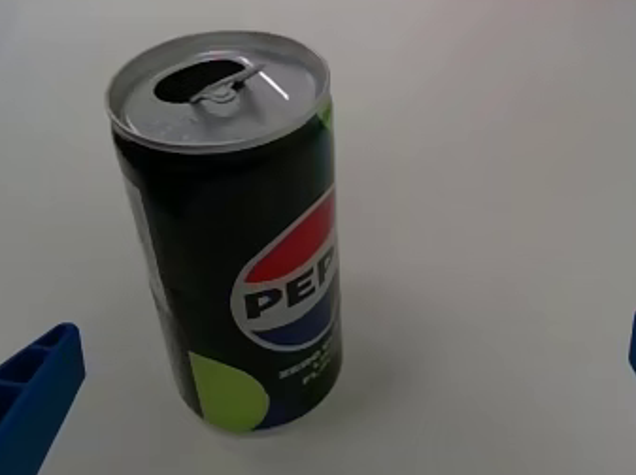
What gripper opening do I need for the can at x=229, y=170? 0.047 m
